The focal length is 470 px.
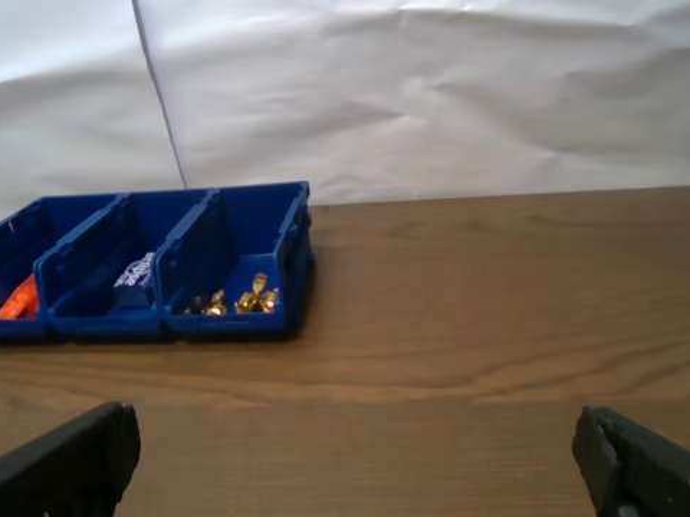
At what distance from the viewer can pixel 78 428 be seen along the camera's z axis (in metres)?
0.081

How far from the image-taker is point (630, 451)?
80 millimetres

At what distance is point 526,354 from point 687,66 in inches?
15.49

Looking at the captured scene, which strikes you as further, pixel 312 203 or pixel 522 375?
pixel 312 203

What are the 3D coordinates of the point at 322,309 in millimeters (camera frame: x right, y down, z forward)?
(-19, 46, 421)

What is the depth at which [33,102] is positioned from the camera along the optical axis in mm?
580

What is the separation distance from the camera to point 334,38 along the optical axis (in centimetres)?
50.8

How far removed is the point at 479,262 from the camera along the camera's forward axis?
0.461m

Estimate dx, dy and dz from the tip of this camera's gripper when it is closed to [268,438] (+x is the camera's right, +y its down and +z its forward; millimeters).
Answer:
(-53, 85, 204)

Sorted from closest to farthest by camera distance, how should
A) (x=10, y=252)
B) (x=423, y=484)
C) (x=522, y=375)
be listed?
1. (x=423, y=484)
2. (x=522, y=375)
3. (x=10, y=252)

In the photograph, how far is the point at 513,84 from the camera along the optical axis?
515 millimetres

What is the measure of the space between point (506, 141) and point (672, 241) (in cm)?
20.4

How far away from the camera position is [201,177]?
604 mm

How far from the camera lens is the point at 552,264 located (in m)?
0.442

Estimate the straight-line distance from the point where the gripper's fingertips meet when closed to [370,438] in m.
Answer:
0.212

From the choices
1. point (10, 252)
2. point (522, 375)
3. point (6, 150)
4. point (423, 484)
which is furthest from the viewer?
point (6, 150)

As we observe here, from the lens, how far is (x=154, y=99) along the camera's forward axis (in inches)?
22.01

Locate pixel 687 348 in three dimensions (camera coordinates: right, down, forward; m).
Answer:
(0.249, 0.065, 0.330)

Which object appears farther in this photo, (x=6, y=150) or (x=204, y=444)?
(x=6, y=150)

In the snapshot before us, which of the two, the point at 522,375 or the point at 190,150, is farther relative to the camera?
the point at 190,150

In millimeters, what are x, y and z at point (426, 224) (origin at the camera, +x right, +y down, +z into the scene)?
(94, -39, 543)

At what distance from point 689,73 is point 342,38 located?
1.240ft

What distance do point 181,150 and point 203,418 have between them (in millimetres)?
374

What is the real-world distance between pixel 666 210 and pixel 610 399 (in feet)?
1.054

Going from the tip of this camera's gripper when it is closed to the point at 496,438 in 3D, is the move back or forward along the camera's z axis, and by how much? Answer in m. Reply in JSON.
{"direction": "forward", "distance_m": 0.184}

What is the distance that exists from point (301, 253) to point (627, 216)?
36.6cm

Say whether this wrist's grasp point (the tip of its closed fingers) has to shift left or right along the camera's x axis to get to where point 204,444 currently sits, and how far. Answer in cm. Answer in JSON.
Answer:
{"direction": "left", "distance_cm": 9.4}
